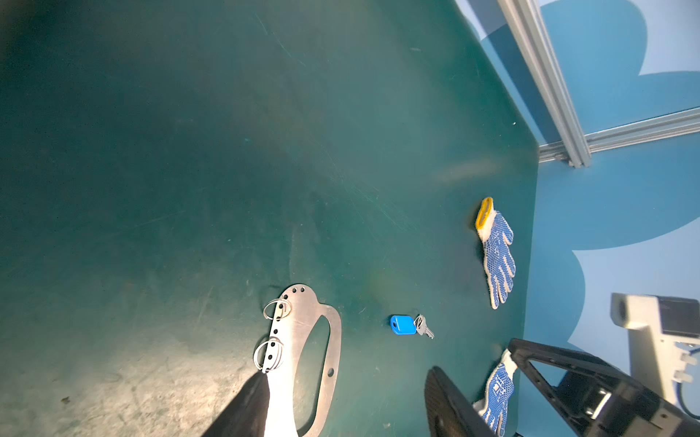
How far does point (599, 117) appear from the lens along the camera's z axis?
1.805 feet

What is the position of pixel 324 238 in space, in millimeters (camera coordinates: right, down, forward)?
(-20, -4, 244)

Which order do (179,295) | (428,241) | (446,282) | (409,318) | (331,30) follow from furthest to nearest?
(446,282) > (428,241) > (409,318) > (331,30) > (179,295)

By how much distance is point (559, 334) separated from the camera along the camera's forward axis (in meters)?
0.602

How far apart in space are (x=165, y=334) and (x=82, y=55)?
0.162 m

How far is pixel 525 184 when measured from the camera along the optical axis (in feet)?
1.999

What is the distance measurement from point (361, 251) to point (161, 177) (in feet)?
0.613

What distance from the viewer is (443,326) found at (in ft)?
1.259

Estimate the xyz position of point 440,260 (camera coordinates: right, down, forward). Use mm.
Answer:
(148, 24, 376)

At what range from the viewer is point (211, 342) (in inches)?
7.23

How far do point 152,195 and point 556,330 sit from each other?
823mm

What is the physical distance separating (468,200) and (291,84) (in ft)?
1.122

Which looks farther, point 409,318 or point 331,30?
point 409,318

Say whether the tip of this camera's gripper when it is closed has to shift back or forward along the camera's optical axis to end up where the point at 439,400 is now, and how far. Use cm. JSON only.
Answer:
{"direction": "back", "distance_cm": 1.8}

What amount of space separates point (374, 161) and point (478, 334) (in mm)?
375

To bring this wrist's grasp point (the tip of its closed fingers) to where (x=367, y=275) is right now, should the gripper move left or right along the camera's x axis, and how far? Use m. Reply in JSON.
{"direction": "right", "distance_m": 0.027}

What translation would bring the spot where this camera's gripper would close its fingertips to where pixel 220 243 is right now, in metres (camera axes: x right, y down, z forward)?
(-0.093, -0.051, 0.092)

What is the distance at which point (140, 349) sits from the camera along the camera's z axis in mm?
158

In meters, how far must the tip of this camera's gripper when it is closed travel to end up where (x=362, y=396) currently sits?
0.218

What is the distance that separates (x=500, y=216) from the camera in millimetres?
500

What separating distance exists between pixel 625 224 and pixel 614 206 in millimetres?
44

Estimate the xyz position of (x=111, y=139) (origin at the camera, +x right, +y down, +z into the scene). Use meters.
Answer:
(-0.140, -0.059, 0.148)

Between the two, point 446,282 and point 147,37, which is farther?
point 446,282

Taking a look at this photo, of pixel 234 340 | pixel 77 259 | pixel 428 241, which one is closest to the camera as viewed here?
pixel 77 259

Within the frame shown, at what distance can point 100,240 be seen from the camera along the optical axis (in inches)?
5.75

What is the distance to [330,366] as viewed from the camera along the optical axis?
251 millimetres

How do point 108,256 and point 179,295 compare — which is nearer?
point 108,256
